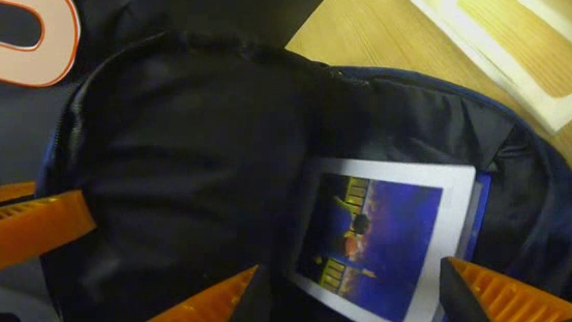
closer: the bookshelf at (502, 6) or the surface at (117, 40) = the bookshelf at (502, 6)
